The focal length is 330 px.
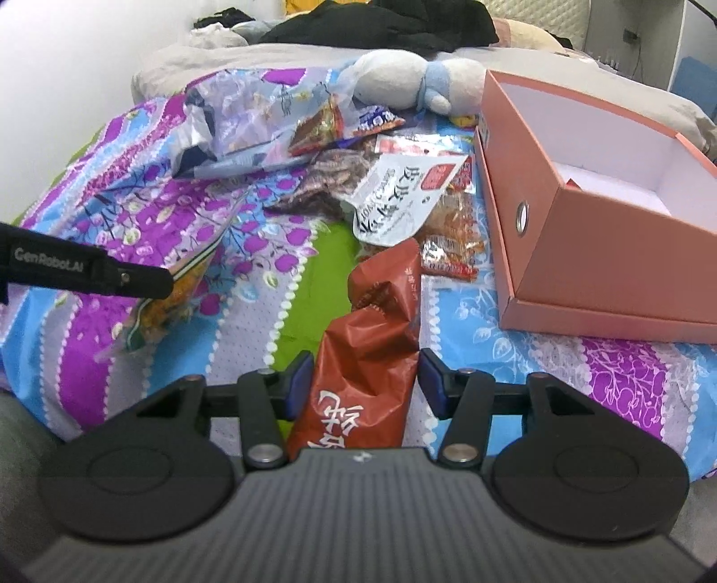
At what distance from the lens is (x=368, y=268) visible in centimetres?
15.4

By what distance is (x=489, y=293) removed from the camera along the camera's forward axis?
0.258m

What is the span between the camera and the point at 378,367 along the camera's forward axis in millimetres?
135

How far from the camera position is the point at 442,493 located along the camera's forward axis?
4.5 centimetres

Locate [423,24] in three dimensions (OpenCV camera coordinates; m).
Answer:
(0.164, -0.698, 0.712)

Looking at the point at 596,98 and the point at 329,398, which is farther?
the point at 596,98

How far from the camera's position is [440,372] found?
0.111 m

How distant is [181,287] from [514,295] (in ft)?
0.713

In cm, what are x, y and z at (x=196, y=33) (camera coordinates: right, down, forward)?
(-92.1, -135.0, 128.9)

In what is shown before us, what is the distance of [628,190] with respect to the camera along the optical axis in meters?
0.376

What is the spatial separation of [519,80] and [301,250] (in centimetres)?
35.2

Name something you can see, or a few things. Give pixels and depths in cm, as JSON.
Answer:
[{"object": "orange box", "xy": [596, 265], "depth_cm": 17.0}, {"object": "red packet", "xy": [377, 332], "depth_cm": 13.8}]

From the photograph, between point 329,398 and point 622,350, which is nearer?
point 329,398

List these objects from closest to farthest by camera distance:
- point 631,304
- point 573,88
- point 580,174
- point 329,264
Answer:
point 631,304 < point 329,264 < point 580,174 < point 573,88

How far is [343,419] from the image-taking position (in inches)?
4.78

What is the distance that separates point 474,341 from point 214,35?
3.688 feet

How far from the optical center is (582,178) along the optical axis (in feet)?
1.268

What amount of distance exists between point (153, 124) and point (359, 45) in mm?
515
